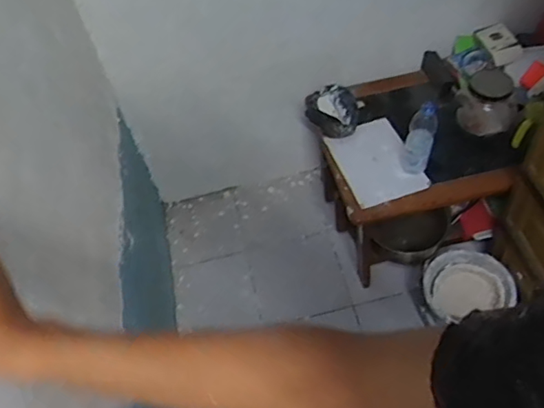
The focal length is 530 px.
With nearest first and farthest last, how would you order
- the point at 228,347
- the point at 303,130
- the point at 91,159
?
the point at 228,347 → the point at 91,159 → the point at 303,130

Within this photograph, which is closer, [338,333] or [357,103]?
[338,333]

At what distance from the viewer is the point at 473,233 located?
157.6 centimetres

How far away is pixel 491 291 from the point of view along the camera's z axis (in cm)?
149.6

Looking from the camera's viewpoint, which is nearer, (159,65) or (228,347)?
(228,347)

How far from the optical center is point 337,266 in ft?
5.62

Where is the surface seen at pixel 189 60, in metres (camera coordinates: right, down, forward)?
(-0.261, -0.449, 1.675)

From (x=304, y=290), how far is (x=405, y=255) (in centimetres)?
36.4

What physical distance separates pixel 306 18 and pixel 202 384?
1252 mm

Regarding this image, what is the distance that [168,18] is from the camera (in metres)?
1.56

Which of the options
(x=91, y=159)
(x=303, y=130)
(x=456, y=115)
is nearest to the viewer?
(x=91, y=159)

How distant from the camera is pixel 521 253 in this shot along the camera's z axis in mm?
1411

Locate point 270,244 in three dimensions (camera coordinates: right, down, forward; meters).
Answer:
(-0.006, 0.133, 1.764)

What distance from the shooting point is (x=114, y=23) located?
5.191ft

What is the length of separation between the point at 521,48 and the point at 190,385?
156.7 centimetres

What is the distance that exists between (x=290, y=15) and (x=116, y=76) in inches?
24.30

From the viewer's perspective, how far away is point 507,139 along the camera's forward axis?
1.43 meters

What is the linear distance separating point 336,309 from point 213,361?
1328mm

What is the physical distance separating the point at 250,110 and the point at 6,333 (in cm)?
152.5

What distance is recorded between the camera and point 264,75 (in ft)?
5.53

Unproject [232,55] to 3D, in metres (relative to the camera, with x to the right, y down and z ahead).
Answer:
(-0.121, -0.455, 1.636)

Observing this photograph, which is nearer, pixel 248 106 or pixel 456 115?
pixel 456 115

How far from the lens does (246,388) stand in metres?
0.40
